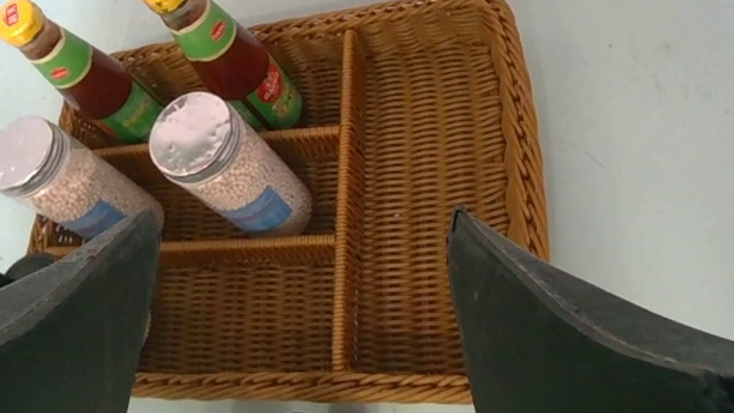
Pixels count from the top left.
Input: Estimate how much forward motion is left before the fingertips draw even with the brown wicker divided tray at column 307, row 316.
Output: 4.4 inches.
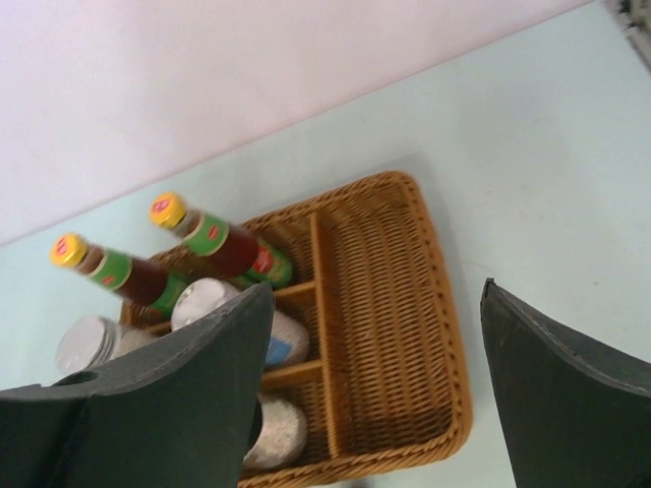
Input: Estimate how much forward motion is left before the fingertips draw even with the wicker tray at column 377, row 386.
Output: 3.3 inches.
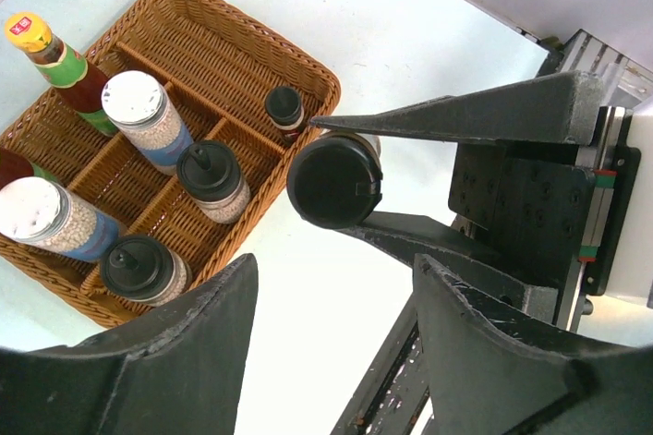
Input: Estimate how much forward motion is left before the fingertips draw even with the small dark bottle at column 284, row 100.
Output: 11.6 inches.
